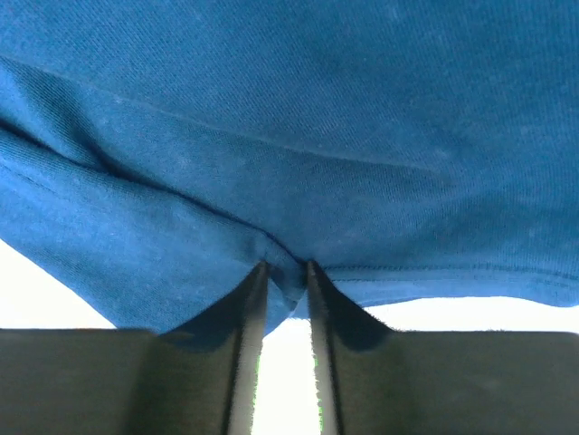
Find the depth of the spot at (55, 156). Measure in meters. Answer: The camera is 0.115 meters from the spot at (55, 156).
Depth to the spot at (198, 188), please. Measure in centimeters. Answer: 12.4 centimeters, roughly.
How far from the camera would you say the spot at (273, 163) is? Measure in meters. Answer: It's roughly 0.112 meters from the lens.
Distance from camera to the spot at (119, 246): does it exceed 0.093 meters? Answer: yes
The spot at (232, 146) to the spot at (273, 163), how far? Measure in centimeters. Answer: My estimate is 1.4 centimeters.
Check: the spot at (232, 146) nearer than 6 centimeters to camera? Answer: no
